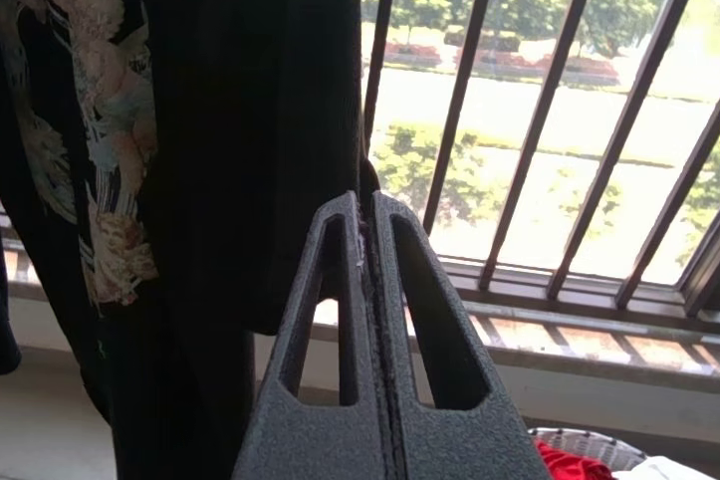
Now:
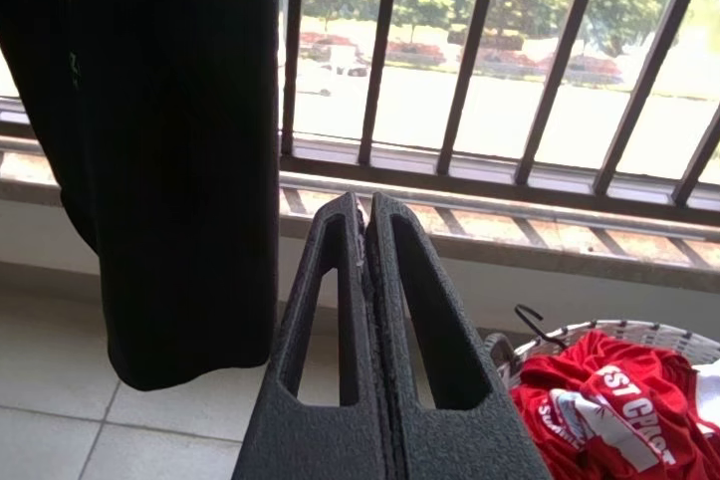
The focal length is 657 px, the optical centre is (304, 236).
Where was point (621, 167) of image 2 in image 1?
[575, 266]
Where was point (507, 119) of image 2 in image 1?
[470, 231]
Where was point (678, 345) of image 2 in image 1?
[605, 450]
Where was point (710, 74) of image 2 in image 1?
[644, 201]
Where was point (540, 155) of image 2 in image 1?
[503, 255]
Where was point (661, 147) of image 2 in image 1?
[606, 255]
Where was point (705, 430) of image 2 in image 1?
out of view
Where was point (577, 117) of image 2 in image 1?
[531, 231]
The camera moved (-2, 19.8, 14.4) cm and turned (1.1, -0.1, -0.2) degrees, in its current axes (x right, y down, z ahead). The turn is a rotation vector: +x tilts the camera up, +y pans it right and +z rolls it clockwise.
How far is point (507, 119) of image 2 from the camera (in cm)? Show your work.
Match in image 1: (470, 231)
Lens distortion: small
Without the rotation = (470, 231) rotated by (-1.1, 0.1, 0.2) degrees = (471, 244)
Disparity in y = 244 - 119 = 125 px
Pixels from centre = 244 - 236 = 8 px
Depth = (focal length * move down - pixels from centre * move ahead) / disparity = (657 * 19.8 - 8 * 14.4) / 125 = (13008.6 - 115.2) / 125 = 12893.4 / 125 = 103.1 cm
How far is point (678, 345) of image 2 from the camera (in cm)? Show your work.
Match in image 1: (605, 450)
Lens distortion: small
Without the rotation = (605, 450) rotated by (-1.1, 0.1, 0.2) degrees = (608, 465)
Disparity in y = 465 - 345 = 120 px
Pixels from centre = 465 - 236 = 229 px
Depth = (focal length * move down - pixels from centre * move ahead) / disparity = (657 * 19.8 - 229 * 14.4) / 120 = (13008.6 - 3297.6) / 120 = 9711 / 120 = 80.9 cm
